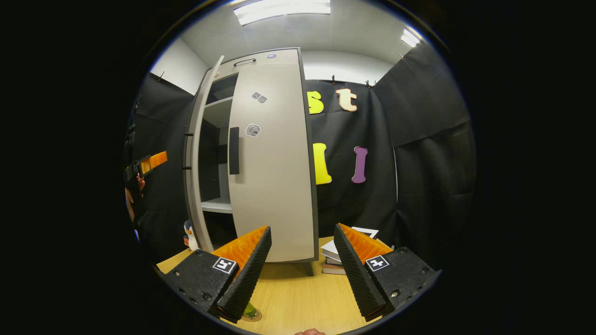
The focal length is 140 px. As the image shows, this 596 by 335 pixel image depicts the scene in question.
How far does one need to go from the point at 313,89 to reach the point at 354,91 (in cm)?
33.9

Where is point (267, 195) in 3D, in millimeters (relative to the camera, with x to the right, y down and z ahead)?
(-79, 47, 352)

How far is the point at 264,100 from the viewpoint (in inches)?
13.45

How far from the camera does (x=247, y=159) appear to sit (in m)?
0.34

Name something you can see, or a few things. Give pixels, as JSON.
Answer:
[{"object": "round coaster", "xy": [253, 318]}]

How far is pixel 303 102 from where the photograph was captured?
0.35 metres

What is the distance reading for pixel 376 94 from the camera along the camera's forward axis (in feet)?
2.72

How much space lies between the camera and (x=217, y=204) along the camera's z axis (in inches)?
20.51

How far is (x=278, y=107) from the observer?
348mm

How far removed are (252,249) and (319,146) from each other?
2.773 feet

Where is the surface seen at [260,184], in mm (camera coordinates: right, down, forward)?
(-97, 17, 350)

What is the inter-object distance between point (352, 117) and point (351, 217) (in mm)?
819

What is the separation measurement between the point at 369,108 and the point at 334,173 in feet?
2.23

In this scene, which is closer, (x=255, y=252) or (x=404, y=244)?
(x=255, y=252)

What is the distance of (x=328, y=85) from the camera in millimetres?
826

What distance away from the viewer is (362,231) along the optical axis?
0.52m

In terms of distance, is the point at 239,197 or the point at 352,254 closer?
the point at 352,254

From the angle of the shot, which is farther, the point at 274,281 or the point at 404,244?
the point at 404,244
